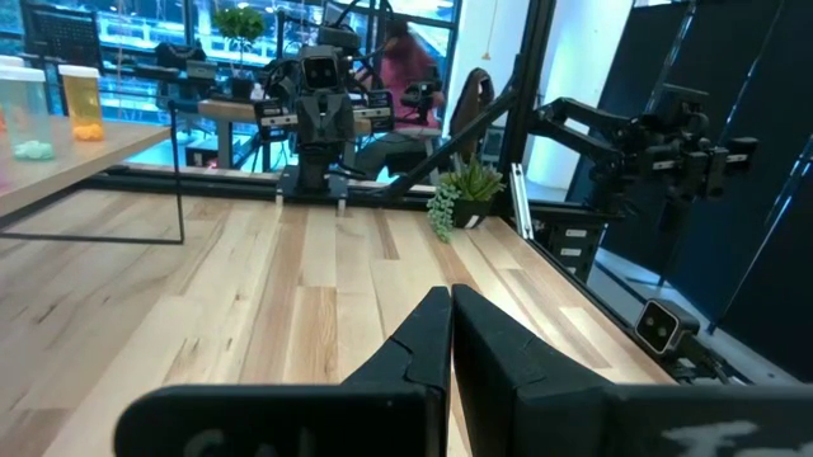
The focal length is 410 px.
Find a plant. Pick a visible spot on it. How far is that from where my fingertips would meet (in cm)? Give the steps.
Where the fingertips would meet: at (448, 304), depth ≈ 11.0 cm
Plant: at (238, 20), depth ≈ 201.7 cm
Ahead = object depth − fingertip depth = 201.7 − 11.0 = 190.7 cm
Right of the fingertips ≈ -86.3 cm
Down from the fingertips ≈ -106.6 cm
Straight-line distance = √(ahead² + right² + down²) = √(190.7² + (-86.3)² + (-106.6)²) = 234.9 cm
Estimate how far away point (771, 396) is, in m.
0.035
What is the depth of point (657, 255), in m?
2.754
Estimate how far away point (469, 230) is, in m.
0.727
